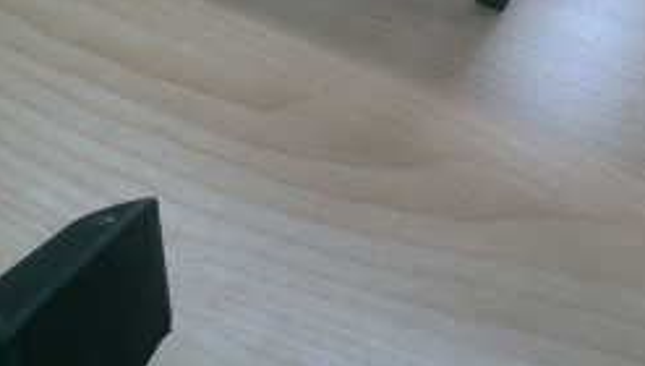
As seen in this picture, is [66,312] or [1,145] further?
[1,145]

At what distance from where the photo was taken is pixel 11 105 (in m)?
0.192

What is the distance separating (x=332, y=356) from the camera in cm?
15.0

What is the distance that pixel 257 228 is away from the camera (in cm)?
16.9

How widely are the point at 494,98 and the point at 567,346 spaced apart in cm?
9.1

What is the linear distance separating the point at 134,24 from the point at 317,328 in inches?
5.16

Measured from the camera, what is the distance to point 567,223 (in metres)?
0.174

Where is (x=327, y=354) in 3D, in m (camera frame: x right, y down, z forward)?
(0.002, 0.045, 0.150)

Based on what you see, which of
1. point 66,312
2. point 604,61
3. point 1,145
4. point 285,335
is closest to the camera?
point 66,312

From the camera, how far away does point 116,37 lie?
21.0cm

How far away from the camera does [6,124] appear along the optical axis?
0.616ft

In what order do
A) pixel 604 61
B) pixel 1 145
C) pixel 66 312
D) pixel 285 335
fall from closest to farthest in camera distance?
pixel 66 312 → pixel 285 335 → pixel 1 145 → pixel 604 61

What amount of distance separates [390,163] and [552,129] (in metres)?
0.061

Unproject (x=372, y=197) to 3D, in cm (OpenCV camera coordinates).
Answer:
(1.6, 0.4, 17.7)

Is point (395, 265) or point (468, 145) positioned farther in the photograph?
point (468, 145)

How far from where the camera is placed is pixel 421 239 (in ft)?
0.557

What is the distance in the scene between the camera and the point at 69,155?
0.596 feet

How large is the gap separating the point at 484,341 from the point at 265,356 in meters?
0.059

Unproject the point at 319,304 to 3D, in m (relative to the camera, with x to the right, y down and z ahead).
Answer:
(0.000, 0.033, 0.157)

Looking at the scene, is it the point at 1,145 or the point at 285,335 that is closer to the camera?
the point at 285,335

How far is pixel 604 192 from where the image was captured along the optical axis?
0.591 feet

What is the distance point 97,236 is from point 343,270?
9.4cm

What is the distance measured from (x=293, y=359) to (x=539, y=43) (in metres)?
0.153
